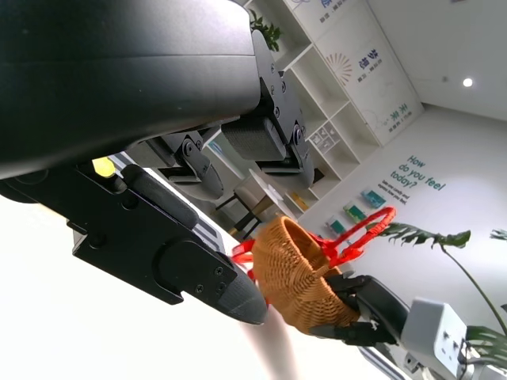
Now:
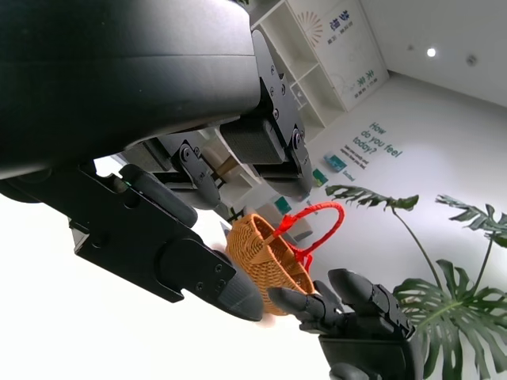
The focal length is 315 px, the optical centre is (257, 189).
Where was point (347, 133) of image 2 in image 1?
[384, 168]
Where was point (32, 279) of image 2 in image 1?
[68, 337]
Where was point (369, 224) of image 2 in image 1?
[415, 263]
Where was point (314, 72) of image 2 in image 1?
[345, 109]
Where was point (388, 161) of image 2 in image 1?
[430, 194]
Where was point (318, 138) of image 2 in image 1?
[353, 174]
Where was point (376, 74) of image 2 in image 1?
[410, 107]
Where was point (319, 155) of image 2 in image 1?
[356, 191]
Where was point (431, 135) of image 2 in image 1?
[476, 166]
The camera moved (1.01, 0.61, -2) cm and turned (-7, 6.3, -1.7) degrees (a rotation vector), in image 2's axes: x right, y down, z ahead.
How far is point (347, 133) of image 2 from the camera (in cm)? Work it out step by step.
In image 1: (384, 168)
Lens distortion: small
With the camera's turn undone = (384, 168) rotated by (7, -6.3, 1.7) degrees = (348, 134)
Parallax in x = 348 − 347 = 1 px, too small to triangulate
Estimated depth ≈ 402.7 cm
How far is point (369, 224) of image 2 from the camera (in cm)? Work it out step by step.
In image 1: (415, 263)
Lens distortion: small
With the camera's turn undone = (415, 263) rotated by (7, -6.3, 1.7) degrees = (369, 225)
Parallax in y = 225 − 224 = 1 px, too small to triangulate
Estimated depth ≈ 315.6 cm
